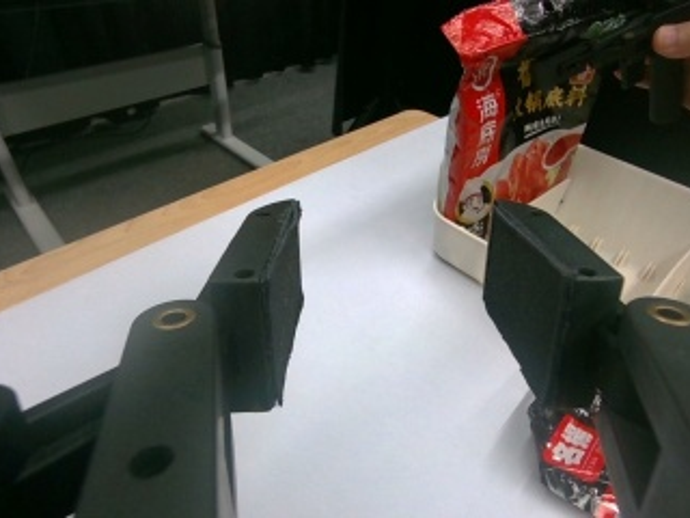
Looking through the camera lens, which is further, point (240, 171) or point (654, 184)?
point (240, 171)

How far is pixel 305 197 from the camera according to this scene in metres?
0.500

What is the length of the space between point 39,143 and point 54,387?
76.55 inches

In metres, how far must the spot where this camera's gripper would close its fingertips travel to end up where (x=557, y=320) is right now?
0.043

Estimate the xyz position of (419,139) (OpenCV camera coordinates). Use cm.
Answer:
(10.0, -16.0, 62.2)

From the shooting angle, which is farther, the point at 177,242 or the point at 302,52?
the point at 302,52

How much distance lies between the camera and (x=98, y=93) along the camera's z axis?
1582 mm

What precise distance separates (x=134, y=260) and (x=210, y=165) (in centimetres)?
151.5

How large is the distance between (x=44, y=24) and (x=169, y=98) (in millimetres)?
634

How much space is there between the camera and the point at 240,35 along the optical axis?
2.332 metres

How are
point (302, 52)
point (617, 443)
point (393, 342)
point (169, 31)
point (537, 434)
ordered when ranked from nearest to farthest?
point (617, 443), point (537, 434), point (393, 342), point (169, 31), point (302, 52)

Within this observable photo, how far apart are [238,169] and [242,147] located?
0.344ft

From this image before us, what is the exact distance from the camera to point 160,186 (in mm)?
1719

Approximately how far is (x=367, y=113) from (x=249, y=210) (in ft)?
4.002

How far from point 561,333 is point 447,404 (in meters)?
0.255

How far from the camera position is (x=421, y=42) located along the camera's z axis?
4.660ft

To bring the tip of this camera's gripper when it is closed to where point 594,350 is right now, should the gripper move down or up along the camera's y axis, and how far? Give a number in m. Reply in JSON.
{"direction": "down", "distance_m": 0.020}

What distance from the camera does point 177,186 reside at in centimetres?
172.2

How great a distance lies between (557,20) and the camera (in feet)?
1.050

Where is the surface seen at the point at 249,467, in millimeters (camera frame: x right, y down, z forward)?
(-56, 123, 278)

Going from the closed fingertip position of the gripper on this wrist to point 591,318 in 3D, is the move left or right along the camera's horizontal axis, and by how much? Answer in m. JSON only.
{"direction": "right", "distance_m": 0.031}

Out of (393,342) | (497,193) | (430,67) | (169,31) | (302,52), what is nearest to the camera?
(393,342)

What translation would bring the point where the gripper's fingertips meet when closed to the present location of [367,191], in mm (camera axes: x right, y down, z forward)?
(16, -70, 408)

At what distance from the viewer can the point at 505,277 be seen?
9.8 centimetres

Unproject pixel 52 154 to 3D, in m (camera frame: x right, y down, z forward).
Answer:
(-1.131, -0.406, 1.857)

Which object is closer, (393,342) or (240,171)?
(393,342)

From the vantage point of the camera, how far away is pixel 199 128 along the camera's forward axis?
208.0 cm
